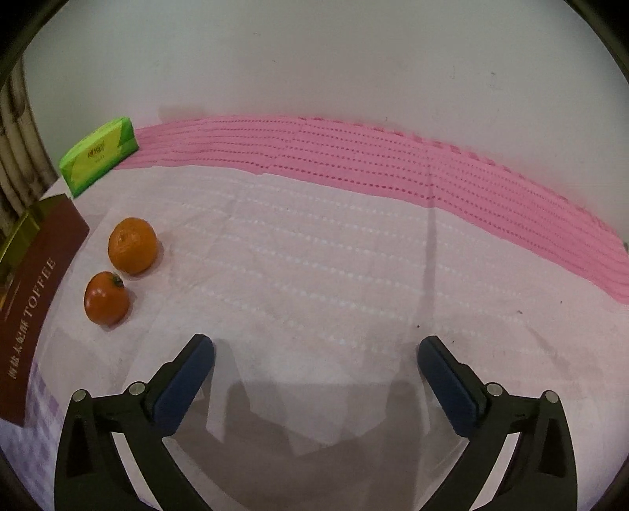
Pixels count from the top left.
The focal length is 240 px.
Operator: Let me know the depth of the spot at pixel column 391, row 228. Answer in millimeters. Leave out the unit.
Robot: 158
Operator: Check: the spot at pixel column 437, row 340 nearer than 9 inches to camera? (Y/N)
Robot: Y
